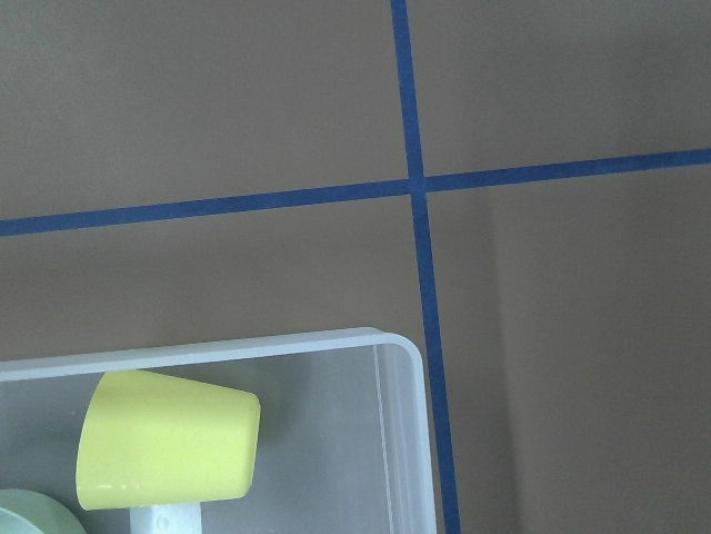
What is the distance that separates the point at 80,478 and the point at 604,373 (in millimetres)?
310

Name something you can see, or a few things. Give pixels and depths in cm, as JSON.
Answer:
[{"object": "cup", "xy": [166, 454], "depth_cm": 26.5}, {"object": "bowl", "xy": [19, 515], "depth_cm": 30.0}]

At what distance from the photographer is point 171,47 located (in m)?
0.33

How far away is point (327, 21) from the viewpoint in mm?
326

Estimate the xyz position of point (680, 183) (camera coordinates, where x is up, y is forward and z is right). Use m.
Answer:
(0.056, 0.333, 0.209)

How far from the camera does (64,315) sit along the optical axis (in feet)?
1.07

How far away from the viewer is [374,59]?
0.33 metres

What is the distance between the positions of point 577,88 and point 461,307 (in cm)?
15.8

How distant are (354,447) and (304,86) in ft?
0.76

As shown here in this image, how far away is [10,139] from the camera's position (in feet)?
1.06

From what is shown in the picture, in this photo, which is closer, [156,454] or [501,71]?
[156,454]

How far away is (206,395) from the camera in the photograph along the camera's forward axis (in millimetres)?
287

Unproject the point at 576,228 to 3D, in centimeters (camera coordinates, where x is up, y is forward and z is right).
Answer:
(2.7, 33.2, 14.1)

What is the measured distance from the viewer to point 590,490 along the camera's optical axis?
1.096 ft

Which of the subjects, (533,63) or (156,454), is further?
(533,63)

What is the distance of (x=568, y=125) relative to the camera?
1.085 ft

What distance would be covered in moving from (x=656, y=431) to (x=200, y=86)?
366 mm
